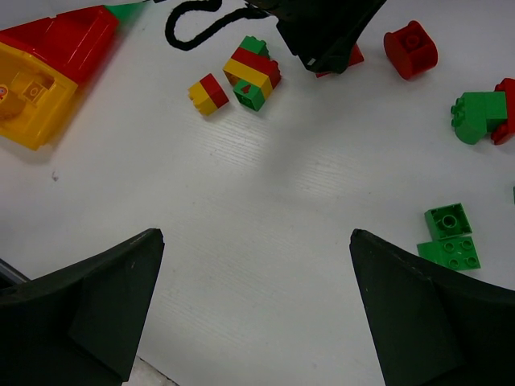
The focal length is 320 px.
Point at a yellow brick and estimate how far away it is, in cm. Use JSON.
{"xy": [235, 70], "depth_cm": 40.6}
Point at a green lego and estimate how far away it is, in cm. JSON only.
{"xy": [447, 221], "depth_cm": 32.2}
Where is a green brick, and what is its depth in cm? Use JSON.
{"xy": [249, 94], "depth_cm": 39.2}
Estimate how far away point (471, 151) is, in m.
0.34
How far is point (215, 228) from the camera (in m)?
0.39
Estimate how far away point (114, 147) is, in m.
0.46
